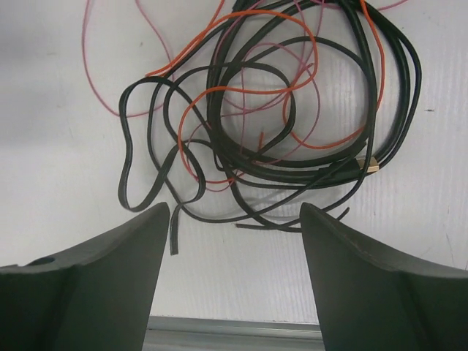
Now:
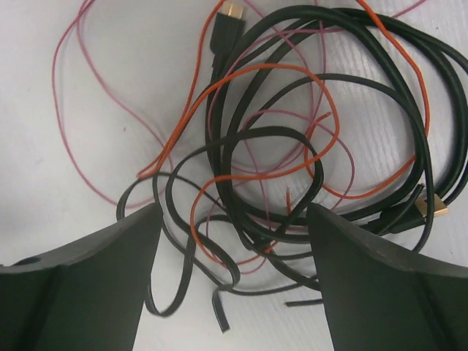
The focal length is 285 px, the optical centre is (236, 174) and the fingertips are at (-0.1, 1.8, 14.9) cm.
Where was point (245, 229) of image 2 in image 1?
[222, 151]
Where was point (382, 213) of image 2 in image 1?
[331, 164]
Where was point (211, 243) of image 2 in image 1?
[191, 155]
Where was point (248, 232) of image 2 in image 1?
[222, 157]
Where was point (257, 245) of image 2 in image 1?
[227, 169]
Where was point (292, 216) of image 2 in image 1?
[261, 151]
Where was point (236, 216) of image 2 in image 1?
[218, 138]
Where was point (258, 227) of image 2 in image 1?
[233, 153]
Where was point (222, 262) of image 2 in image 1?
[196, 174]
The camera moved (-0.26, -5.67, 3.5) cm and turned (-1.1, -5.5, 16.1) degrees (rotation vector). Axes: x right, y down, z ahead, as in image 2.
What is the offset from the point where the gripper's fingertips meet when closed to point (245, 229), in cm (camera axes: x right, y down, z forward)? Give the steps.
Match in image 1: (222, 151)
Lens distortion: small
Corrected for the turn = (222, 151) rotated by (1.1, 5.5, -16.1) degrees = (242, 147)
Parallax in y = 147 - 229 = -82 px
Pixels from centre = 147 - 174 = -27 px
Depth = (focal length × move down - pixels from centre × move ahead) / parallax = (285 × (-5.67) - (-27) × 3.5) / (-82) = (-1615.95 - (-94.5)) / (-82) = -1521.45 / (-82) = 18.6 cm
Right of the camera = (x - centre x) × depth / focal length = (245 - 236) × 18.6 / 285 = 0.6 cm
Down from the camera = (y - centre y) × depth / focal length = (229 - 174) × 18.6 / 285 = 3.6 cm
Offset = (right, down, depth) - fingertips = (0.6, 3.6, 18.6) - (-0.1, 1.8, 14.9) = (0.7, 1.8, 3.7) cm
Would the fingertips close on that exact spot? no
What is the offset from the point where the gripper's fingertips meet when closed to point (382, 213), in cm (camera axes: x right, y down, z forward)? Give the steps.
Match in image 1: (331, 164)
Lens distortion: small
Corrected for the turn = (331, 164) rotated by (1.1, 5.5, -16.1) degrees = (355, 127)
Parallax in y = 127 - 213 = -86 px
Pixels from centre = 127 - 174 = -47 px
Depth = (focal length × move down - pixels from centre × move ahead) / parallax = (285 × (-5.67) - (-47) × 3.5) / (-86) = (-1615.95 - (-164.5)) / (-86) = -1451.45 / (-86) = 16.9 cm
Right of the camera = (x - centre x) × depth / focal length = (382 - 236) × 16.9 / 285 = 8.7 cm
Down from the camera = (y - centre y) × depth / focal length = (213 - 174) × 16.9 / 285 = 2.3 cm
Offset = (right, down, depth) - fingertips = (8.7, 2.3, 16.9) - (-0.1, 1.8, 14.9) = (8.8, 0.5, 2.0) cm
Would the fingertips close on that exact spot? no
